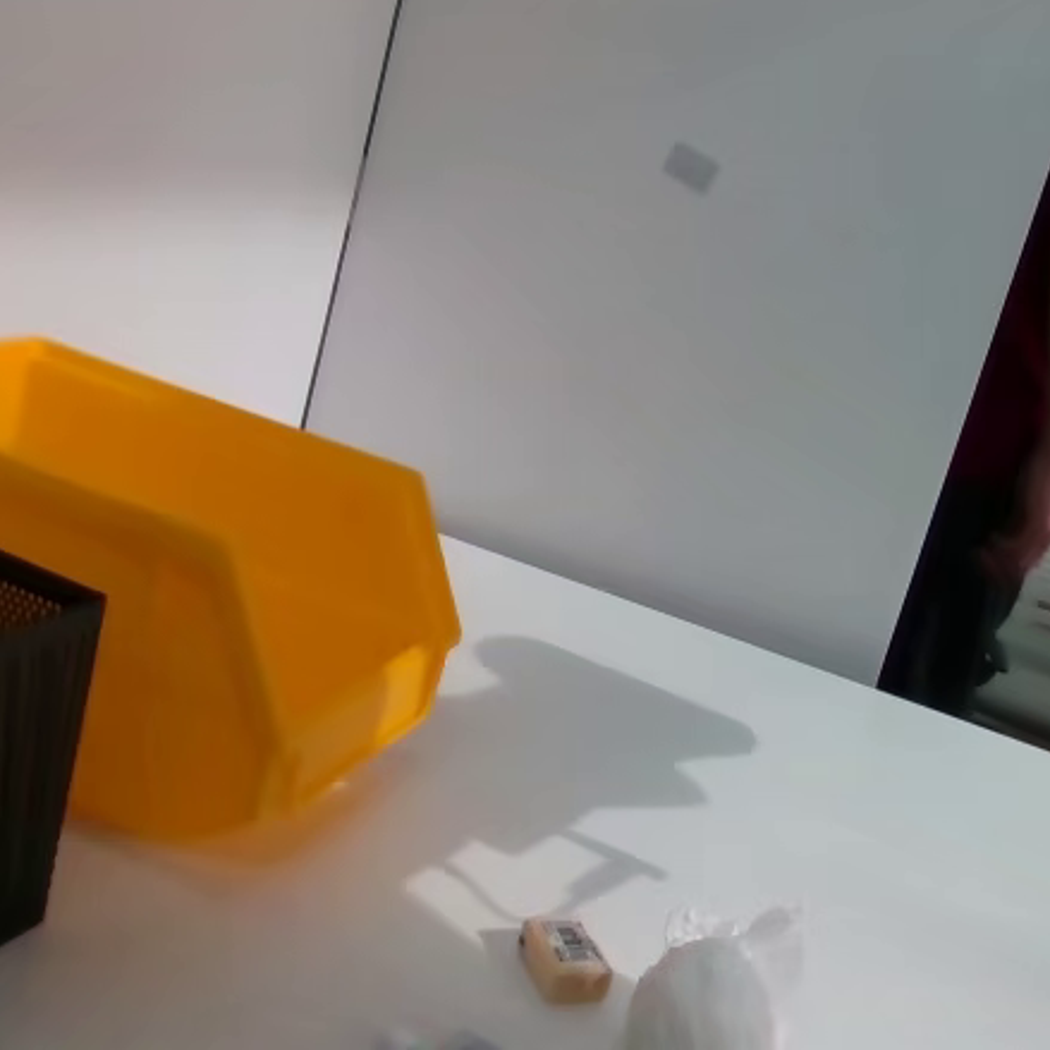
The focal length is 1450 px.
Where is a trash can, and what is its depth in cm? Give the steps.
Location: (29, 764)
Endpoints: (44, 572), (44, 914)
Span in the image = 914 - 572 = 342 px
Physical span ≈ 10.6 cm
Distance from the camera = focal length * physical span / span in the image = 1450 * 10.6 / 342 = 44.9 cm
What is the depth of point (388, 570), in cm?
58.8
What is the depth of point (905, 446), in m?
0.88
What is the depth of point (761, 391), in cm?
88.5
